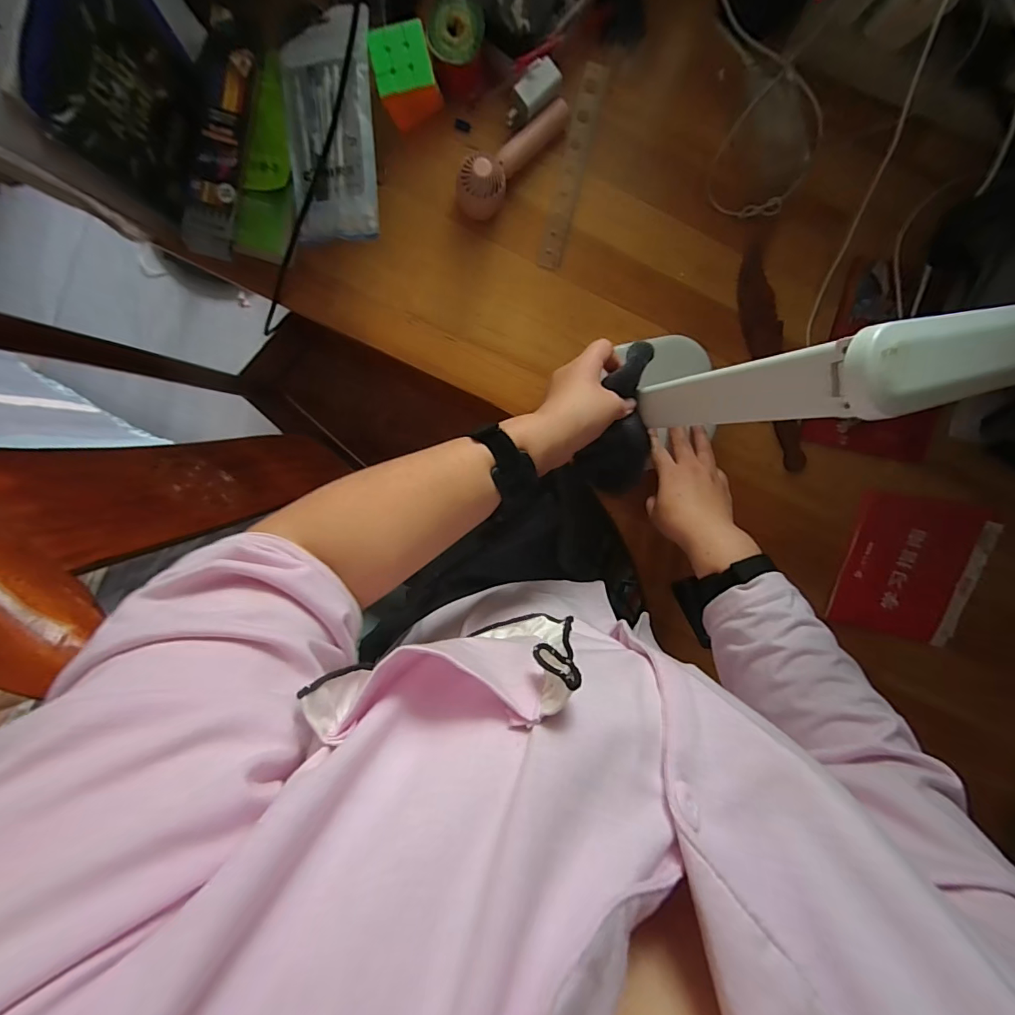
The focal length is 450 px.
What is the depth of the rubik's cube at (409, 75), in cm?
46.3
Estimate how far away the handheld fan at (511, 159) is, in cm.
48.6
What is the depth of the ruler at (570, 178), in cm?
50.7
